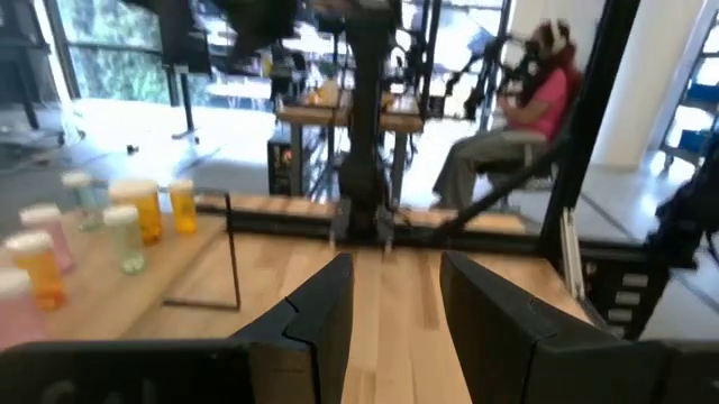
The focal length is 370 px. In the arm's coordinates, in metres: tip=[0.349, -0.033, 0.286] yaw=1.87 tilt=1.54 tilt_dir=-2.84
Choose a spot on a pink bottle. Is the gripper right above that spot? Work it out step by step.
Pink bottle: at (41, 217)
Spot straight below the gripper: below the picture
Offset right in the picture ~ -0.285 m
Offset up in the picture ~ 0.188 m
Picture right, in the arm's axes = (cos(yaw), sin(yaw)) = (cos(1.87), sin(1.87)) = (-0.295, 0.956)
Picture up, in the arm's axes = (-sin(yaw), cos(yaw)) = (-0.956, -0.295)
Move = offset right * picture right + offset up * picture up = -0.285 * (-0.295, 0.956) + 0.188 * (-0.956, -0.295) = (-0.096, -0.328) m
Target = tip + move = (0.349, -0.033) + (-0.096, -0.328) = (0.253, -0.361) m
Length of the move = sqrt((-0.096)**2 + (-0.328)**2) = 0.342 m
Lined up (within 0.02 m)? 0.342 >= 0.02, so no
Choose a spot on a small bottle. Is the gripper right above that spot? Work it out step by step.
Small bottle: at (120, 214)
Spot straight below the gripper: below the picture
Offset right in the picture ~ -0.221 m
Offset up in the picture ~ 0.198 m
Picture right, in the arm's axes = (cos(yaw), sin(yaw)) = (cos(1.87), sin(1.87)) = (-0.295, 0.956)
Picture up, in the arm's axes = (-sin(yaw), cos(yaw)) = (-0.956, -0.295)
Move = offset right * picture right + offset up * picture up = -0.221 * (-0.295, 0.956) + 0.198 * (-0.956, -0.295) = (-0.124, -0.270) m
Target = tip + move = (0.349, -0.033) + (-0.124, -0.270) = (0.225, -0.303) m
Length of the move = sqrt((-0.124)**2 + (-0.270)**2) = 0.297 m
Lined up (within 0.02 m)? 0.297 >= 0.02, so no
